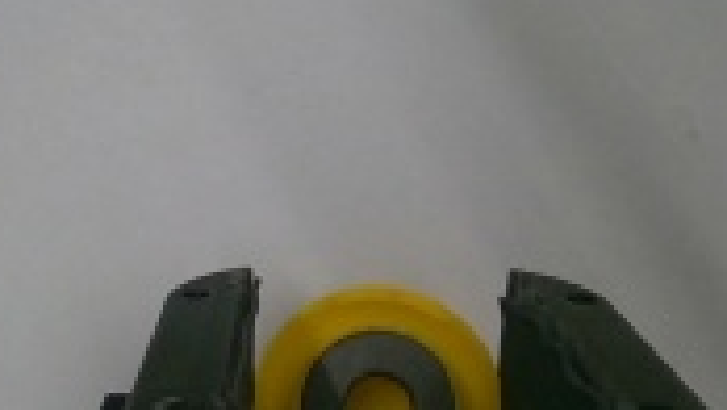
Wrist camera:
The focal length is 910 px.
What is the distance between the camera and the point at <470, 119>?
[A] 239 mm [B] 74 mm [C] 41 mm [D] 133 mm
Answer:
D
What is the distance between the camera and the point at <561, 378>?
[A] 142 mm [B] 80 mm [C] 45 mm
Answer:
B
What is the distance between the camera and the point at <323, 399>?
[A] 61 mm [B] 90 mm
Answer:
B
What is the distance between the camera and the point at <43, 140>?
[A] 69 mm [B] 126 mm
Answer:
B
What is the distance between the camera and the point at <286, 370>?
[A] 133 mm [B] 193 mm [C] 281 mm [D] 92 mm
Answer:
D
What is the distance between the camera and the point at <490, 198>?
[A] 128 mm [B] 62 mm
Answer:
A
